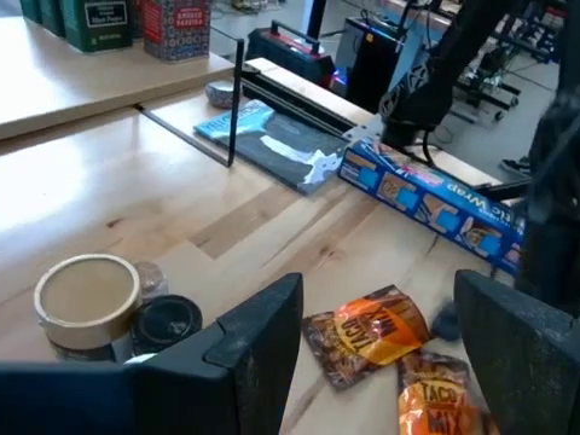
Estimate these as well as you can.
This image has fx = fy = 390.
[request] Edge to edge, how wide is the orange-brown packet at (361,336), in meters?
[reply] 0.071 m
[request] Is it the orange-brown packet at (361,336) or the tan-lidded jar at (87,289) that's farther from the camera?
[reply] The orange-brown packet
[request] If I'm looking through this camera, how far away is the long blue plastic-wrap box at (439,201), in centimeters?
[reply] 54.0 cm
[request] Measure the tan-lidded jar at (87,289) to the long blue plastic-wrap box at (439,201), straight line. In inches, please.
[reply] 16.7 in
